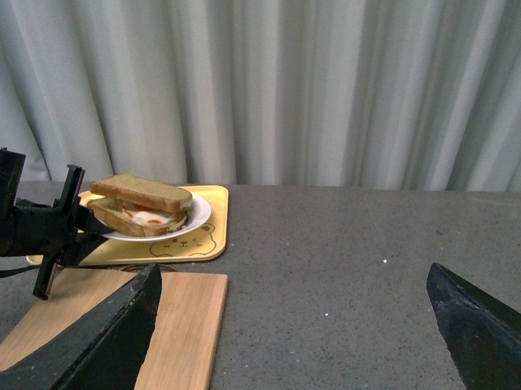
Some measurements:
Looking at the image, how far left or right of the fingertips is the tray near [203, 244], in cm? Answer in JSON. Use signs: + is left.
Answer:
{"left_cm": 10.1}
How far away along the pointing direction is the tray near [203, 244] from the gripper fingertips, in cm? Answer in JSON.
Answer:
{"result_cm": 34.1}
